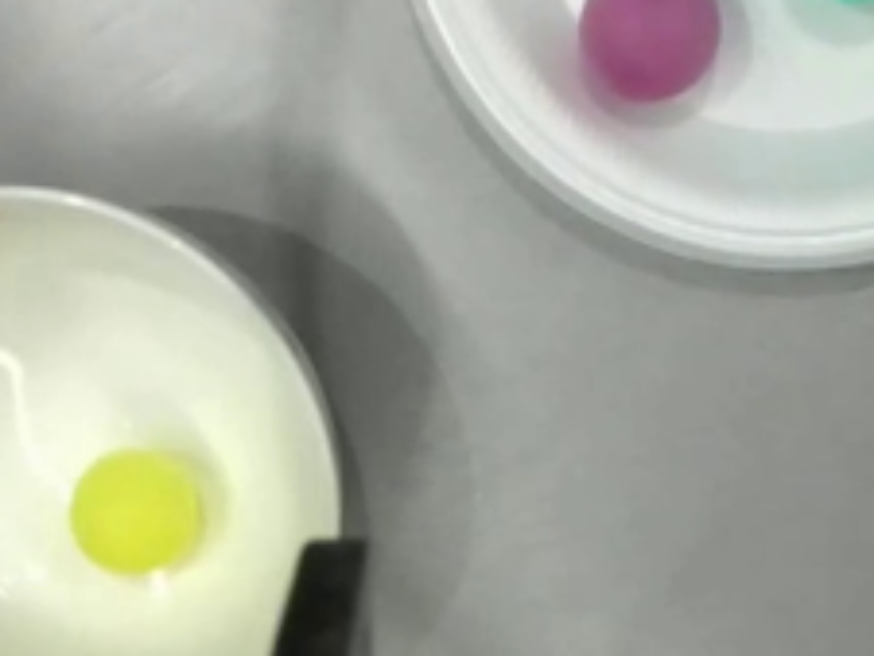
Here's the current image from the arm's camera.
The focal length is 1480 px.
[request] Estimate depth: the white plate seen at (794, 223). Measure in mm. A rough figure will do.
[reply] The camera sees the white plate seen at (794, 223) at a depth of 430 millimetres.
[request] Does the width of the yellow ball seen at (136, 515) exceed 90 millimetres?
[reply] no
